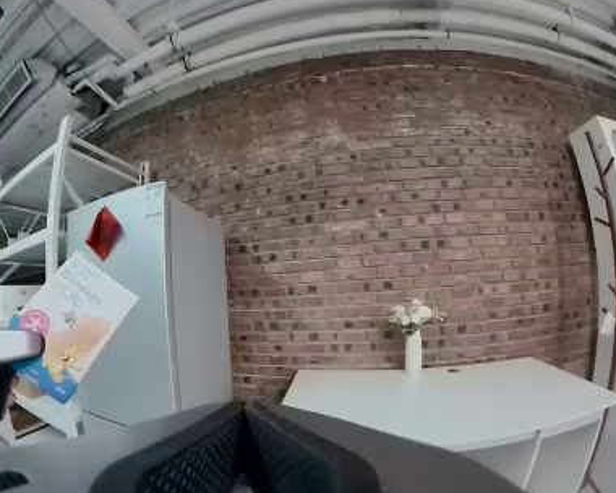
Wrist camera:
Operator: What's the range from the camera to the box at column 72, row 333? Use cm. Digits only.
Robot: 15.2
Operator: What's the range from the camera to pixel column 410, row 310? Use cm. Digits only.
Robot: 101.6
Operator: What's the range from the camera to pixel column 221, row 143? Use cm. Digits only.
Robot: 141.8
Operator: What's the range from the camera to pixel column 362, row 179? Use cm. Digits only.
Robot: 127.6
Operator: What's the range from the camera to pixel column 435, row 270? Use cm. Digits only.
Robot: 116.7
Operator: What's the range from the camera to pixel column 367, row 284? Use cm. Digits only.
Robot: 118.0
